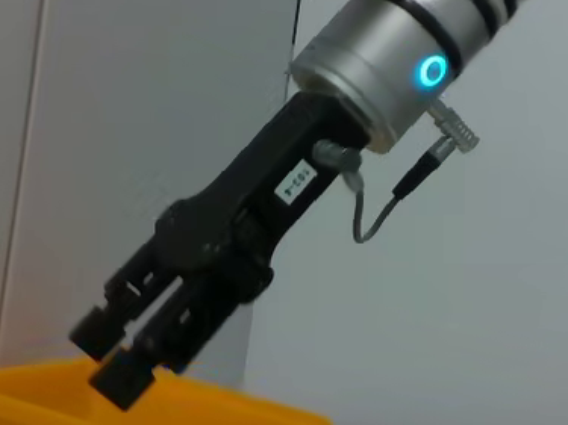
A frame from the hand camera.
viewer distance to the spot at pixel [23, 395] ... 57 cm.
sensor-to-spot at pixel [514, 108] distance ... 92 cm.
the spot at pixel [40, 236] camera distance ... 61 cm.
the spot at pixel [399, 238] farther than the spot at pixel [121, 241] by ... 24 cm.
the spot at pixel [309, 223] observed depth ... 94 cm.
the spot at pixel [562, 276] distance to camera ... 93 cm.
